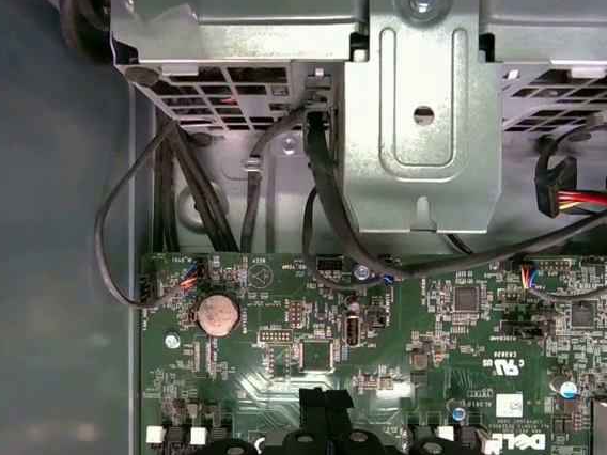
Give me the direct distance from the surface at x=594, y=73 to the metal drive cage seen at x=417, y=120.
6.2 centimeters
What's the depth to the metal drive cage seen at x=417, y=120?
13.0 centimeters
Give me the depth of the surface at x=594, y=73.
13.8 centimeters
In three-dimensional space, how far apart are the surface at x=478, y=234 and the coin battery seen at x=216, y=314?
14.1 centimeters
